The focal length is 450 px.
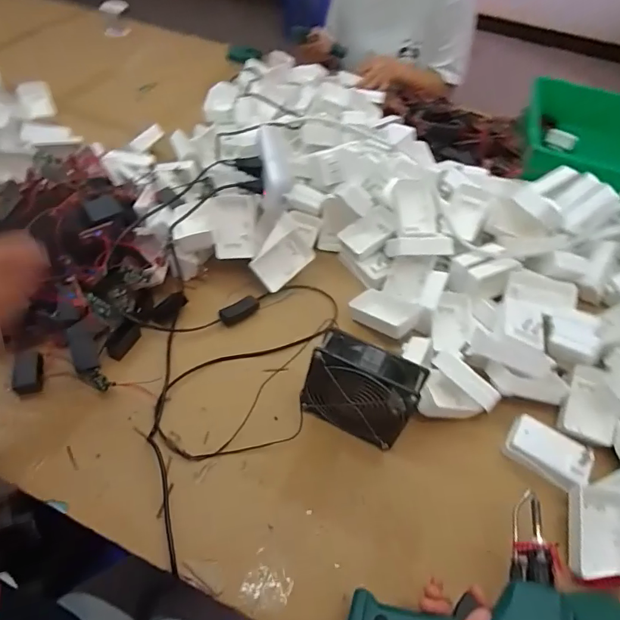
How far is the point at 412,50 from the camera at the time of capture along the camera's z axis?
1.230 meters

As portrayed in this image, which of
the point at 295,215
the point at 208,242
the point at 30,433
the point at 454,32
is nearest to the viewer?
the point at 30,433

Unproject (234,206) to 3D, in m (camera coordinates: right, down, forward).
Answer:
(-0.115, -0.155, 0.679)

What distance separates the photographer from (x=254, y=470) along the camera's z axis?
494 mm

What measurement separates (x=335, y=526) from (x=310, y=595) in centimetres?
7.0

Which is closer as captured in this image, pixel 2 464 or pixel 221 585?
pixel 221 585

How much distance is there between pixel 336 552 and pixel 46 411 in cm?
36.0

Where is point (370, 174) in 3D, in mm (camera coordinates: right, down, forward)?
(91, -207, 712)

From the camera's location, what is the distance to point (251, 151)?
2.483 ft

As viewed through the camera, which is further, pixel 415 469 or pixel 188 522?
pixel 415 469

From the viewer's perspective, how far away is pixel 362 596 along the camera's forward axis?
1.310ft

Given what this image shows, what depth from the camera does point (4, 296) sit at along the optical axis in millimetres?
386

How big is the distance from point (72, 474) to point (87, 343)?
0.163m

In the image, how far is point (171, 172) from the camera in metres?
0.730

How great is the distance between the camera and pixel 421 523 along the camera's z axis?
0.476m

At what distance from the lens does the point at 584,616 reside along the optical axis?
1.473ft

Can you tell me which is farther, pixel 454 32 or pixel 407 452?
pixel 454 32

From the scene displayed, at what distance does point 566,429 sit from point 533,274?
23.6 centimetres

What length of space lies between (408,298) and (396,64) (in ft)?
2.716

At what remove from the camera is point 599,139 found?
119.5 centimetres

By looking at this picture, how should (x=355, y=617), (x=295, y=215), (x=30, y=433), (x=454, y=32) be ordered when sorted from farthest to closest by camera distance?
(x=454, y=32), (x=295, y=215), (x=30, y=433), (x=355, y=617)

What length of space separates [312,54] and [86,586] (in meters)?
1.237

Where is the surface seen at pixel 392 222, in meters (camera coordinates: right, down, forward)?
(0.128, -0.136, 0.729)
